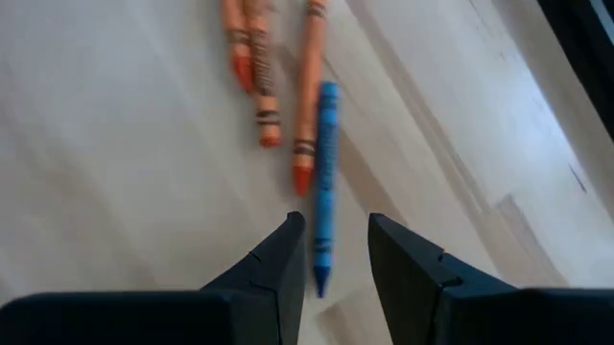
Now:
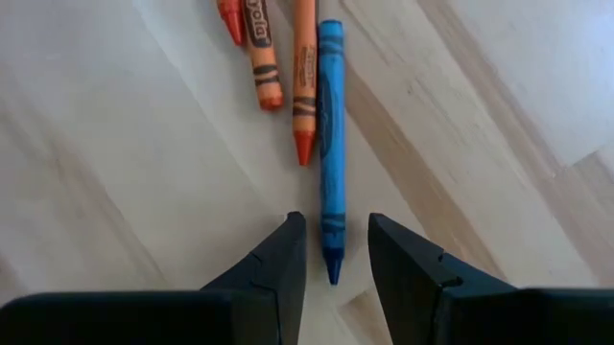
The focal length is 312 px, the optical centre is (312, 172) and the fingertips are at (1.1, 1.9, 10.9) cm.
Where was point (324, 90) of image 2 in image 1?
[324, 136]
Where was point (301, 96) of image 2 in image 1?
[305, 138]
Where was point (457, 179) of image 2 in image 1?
[413, 212]
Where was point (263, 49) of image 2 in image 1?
[268, 97]
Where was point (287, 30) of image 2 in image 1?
[288, 85]
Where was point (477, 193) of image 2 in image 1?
[428, 223]
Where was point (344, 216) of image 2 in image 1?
[332, 240]
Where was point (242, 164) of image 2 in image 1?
[241, 190]
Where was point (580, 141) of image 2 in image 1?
[501, 186]
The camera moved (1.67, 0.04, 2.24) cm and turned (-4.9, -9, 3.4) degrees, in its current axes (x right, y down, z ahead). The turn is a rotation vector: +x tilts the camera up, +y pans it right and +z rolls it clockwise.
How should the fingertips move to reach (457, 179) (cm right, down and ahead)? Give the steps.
Match in image 1: (413, 212)
Lens distortion: small
Corrected for the turn = (413, 212) rotated by (4.9, 9, -3.4) degrees = (471, 179)
Parallax in x = 471 - 457 = 14 px
Pixels from centre = 471 - 312 = 159 px
Depth = (focal length * move right - pixels from centre * move ahead) / parallax = (312 * 1.67 - 159 * 2.24) / 14 = (521.04 - 356.16) / 14 = 164.88 / 14 = 11.8 cm
Right of the camera = (x - centre x) * depth / focal length = (457 - 312) * 11.8 / 312 = 5.5 cm
Down from the camera = (y - centre y) * depth / focal length = (179 - 172) * 11.8 / 312 = 0.3 cm
Offset = (right, down, depth) - fingertips = (5.5, 0.3, 11.8) - (1.1, 1.9, 10.9) = (4.4, -1.6, 0.9) cm
Would closing now pinch that exact spot? maybe
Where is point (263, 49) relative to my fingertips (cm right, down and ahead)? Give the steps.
Match in image 1: (268, 97)
Lens distortion: small
Corrected for the turn = (268, 97) rotated by (4.9, 9, -3.4) degrees = (312, 70)
Parallax in x = 312 - 263 = 49 px
Pixels from centre = 312 - 312 = 0 px
Depth = (focal length * move right - pixels from centre * move ahead) / parallax = (312 * 1.67 - 0 * 2.24) / 49 = (521.04 - 0) / 49 = 521.04 / 49 = 10.6 cm
Right of the camera = (x - centre x) * depth / focal length = (263 - 312) * 10.6 / 312 = -1.7 cm
Down from the camera = (y - centre y) * depth / focal length = (49 - 172) * 10.6 / 312 = -4.2 cm
Offset = (right, down, depth) - fingertips = (-1.7, -4.2, 10.6) - (1.1, 1.9, 10.9) = (-2.8, -6.1, -0.3) cm
Would closing now pinch that exact spot? no
